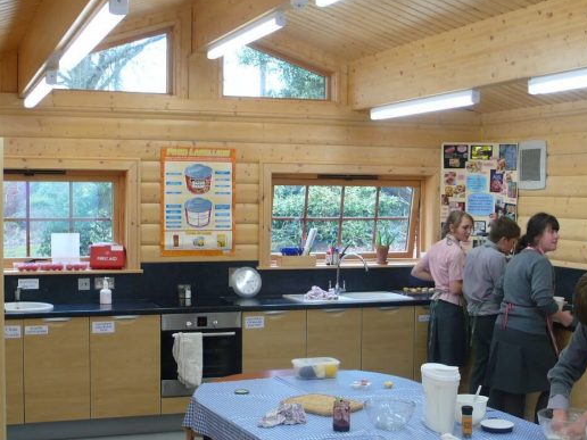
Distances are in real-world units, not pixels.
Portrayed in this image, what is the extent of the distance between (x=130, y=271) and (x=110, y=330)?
28.0 inches

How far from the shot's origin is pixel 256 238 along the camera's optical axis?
24.8 feet

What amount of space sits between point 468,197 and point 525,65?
2607mm

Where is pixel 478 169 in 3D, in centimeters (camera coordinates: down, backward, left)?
(-46, -790, -170)

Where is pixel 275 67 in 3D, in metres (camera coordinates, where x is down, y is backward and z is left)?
(-1.35, -7.67, 0.16)

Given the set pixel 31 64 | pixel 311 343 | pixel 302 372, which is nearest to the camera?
pixel 302 372

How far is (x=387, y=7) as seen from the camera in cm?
625

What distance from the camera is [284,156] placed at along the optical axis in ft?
25.0

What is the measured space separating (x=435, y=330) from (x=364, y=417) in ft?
10.4

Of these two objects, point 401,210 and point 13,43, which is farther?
point 401,210

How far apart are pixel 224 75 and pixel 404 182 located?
80.6 inches

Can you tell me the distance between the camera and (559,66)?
5.20 m

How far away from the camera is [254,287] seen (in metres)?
7.48

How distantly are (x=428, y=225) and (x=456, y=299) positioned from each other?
1.41m

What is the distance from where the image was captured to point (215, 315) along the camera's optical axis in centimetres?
688

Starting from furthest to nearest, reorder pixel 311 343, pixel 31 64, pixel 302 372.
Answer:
pixel 311 343, pixel 31 64, pixel 302 372

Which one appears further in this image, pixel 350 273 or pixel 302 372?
pixel 350 273

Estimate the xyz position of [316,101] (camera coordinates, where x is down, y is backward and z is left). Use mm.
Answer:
(-1054, -7713, -209)

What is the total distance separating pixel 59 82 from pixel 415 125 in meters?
3.26

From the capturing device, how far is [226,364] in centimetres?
695

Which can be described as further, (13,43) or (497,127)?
(497,127)

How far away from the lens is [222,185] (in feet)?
24.3

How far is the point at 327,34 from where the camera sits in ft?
23.9
